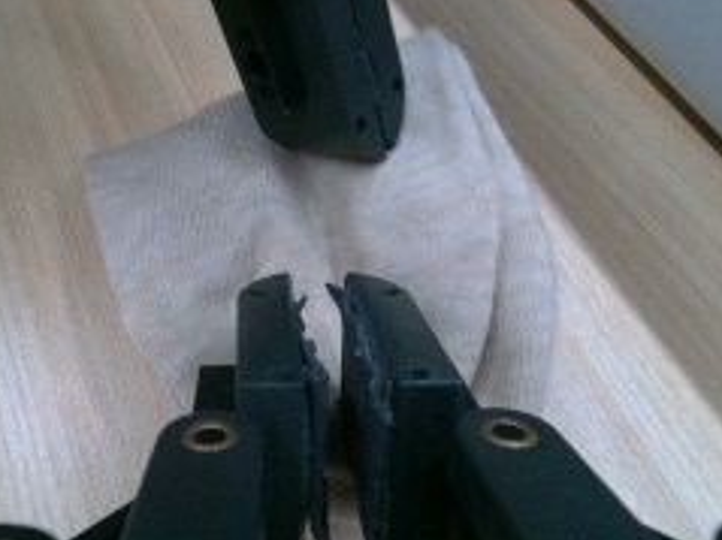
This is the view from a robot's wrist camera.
- the spot at pixel (101,508) range from camera: 11.8 cm.
- nearer to lens (the spot at pixel (641,369) / the spot at pixel (651,34)): The spot at pixel (641,369).
- closer to viewer the spot at pixel (400,215) vs the spot at pixel (720,297): The spot at pixel (400,215).
- range delta the spot at pixel (403,85) minus the spot at pixel (394,351): 3.8 cm.
- the spot at pixel (400,215) / the spot at pixel (394,351) distance: 3.8 cm.
- distance the spot at pixel (403,85) to the spot at pixel (101,508): 9.4 cm.
- measured distance the spot at pixel (641,369) to the spot at pixel (720,297): 2.6 cm.
